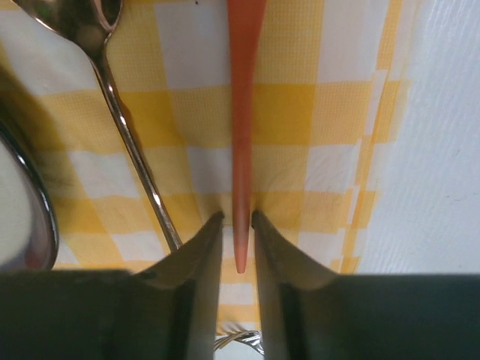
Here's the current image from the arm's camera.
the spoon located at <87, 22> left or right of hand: Left
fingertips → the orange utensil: 4 inches
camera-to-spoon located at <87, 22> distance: 3 inches
